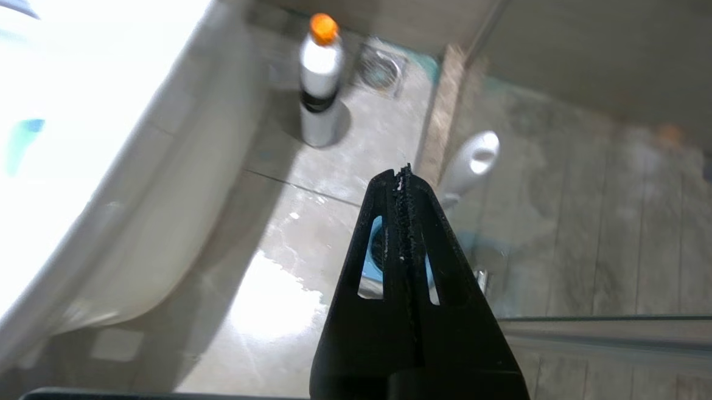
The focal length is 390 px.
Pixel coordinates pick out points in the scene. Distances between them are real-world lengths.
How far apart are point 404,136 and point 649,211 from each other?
505 mm

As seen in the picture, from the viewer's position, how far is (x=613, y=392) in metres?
0.63

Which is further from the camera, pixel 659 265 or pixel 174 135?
pixel 659 265

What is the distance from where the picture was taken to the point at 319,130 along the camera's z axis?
0.67 meters

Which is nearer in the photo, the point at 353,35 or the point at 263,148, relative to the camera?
the point at 263,148

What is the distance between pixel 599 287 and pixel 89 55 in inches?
31.58

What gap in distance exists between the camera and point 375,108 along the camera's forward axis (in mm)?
773

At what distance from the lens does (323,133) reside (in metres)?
0.68

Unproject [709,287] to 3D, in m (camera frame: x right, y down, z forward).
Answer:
(0.664, 0.165, 0.716)

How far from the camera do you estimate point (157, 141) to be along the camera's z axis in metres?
0.32

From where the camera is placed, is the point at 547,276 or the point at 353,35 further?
the point at 353,35

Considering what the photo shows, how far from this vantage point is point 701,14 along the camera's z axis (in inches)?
21.81

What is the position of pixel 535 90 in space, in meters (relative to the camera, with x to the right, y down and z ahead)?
(0.368, -0.226, 0.797)

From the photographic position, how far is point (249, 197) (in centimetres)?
69.0

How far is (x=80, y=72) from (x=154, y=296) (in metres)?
0.40

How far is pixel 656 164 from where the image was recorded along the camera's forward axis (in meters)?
0.79

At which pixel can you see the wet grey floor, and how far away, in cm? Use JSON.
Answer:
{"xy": [275, 299], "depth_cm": 64.6}

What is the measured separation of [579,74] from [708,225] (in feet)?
1.33
